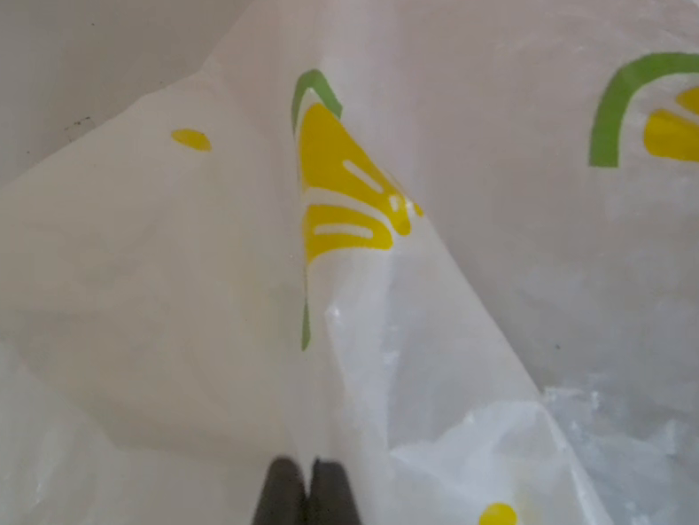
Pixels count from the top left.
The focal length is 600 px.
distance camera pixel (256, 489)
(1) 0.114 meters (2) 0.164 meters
2

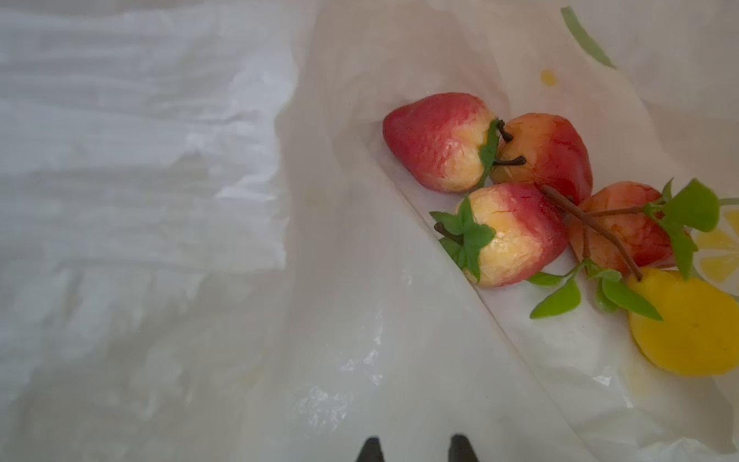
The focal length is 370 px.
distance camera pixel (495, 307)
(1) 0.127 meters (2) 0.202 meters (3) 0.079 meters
2

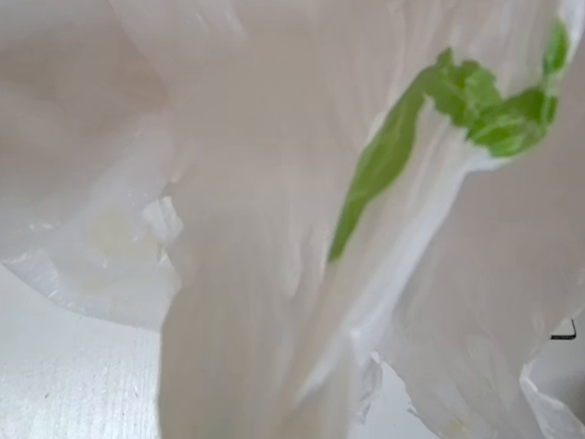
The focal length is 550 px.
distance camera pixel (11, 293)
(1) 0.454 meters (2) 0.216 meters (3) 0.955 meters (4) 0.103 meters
2

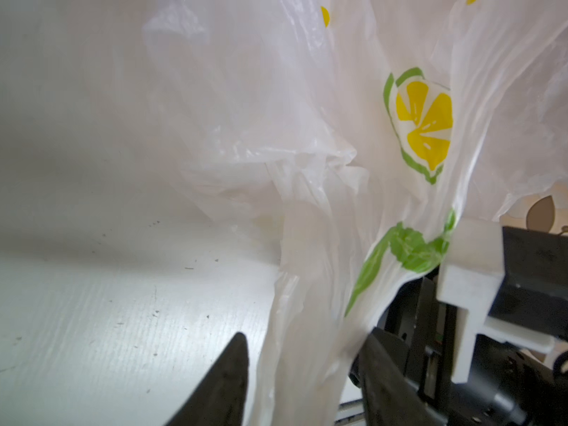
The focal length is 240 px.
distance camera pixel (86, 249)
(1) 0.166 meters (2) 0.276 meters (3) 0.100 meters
1

